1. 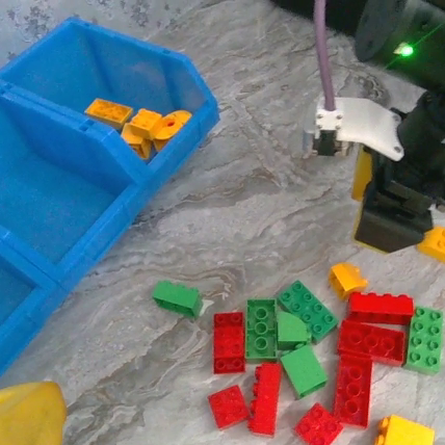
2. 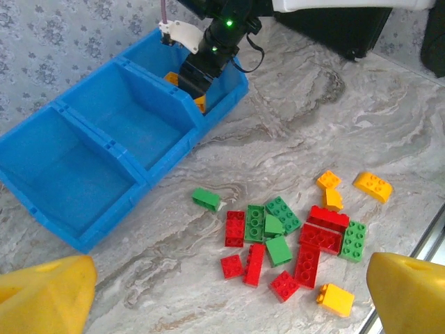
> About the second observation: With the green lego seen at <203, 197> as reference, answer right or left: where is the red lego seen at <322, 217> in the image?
right
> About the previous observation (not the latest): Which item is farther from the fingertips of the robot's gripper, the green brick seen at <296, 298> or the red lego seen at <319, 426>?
the green brick
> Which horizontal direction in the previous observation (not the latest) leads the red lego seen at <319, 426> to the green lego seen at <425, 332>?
right
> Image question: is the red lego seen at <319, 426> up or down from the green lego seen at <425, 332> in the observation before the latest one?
down
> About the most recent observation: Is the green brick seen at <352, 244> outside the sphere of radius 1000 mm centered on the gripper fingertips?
no
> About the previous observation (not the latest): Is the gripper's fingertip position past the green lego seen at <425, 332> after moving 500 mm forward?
yes
